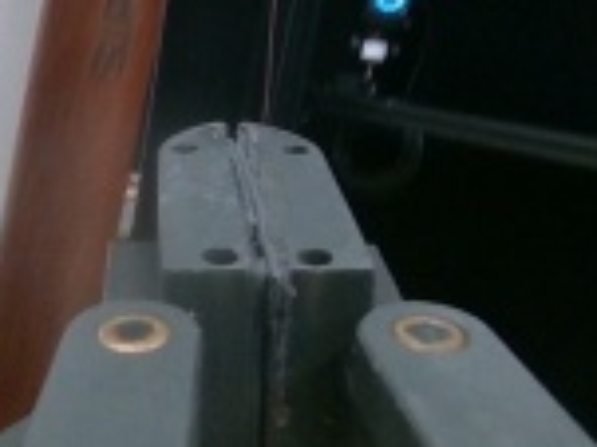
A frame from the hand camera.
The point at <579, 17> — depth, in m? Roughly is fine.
The point at <579, 17> sits about 1.28 m away.
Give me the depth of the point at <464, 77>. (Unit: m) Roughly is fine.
It's 1.40 m away.
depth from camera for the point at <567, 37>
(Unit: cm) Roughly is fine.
It's about 129 cm away.
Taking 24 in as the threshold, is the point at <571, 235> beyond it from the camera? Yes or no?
Yes
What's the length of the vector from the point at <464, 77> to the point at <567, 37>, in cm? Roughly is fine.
Around 17 cm.
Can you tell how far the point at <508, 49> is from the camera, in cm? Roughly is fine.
Around 135 cm.
